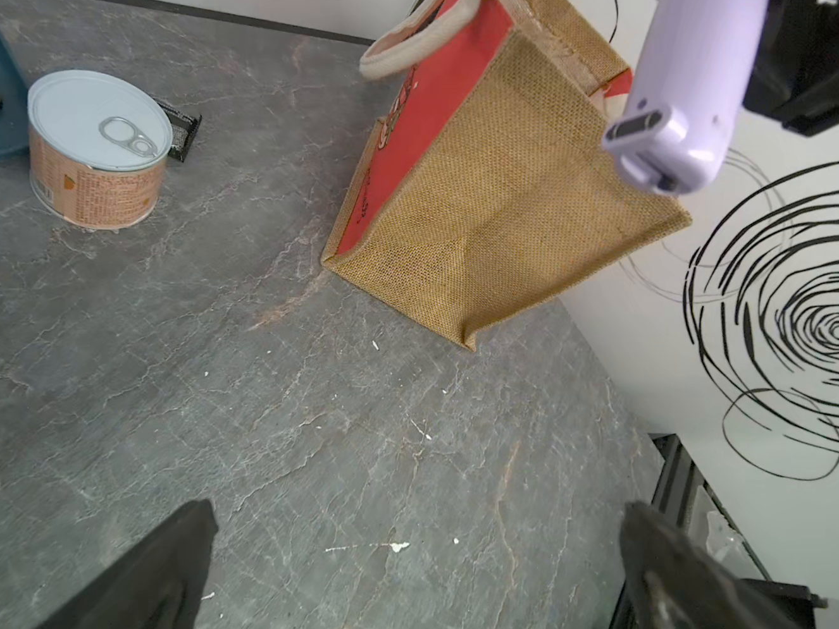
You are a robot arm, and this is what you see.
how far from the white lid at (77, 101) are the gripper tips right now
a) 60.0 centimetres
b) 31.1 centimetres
b
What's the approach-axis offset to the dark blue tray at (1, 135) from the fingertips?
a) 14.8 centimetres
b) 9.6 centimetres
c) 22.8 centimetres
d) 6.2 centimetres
c
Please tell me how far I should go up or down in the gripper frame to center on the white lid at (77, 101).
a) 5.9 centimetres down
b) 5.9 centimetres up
b
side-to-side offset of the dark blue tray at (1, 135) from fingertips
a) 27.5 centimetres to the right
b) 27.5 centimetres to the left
b
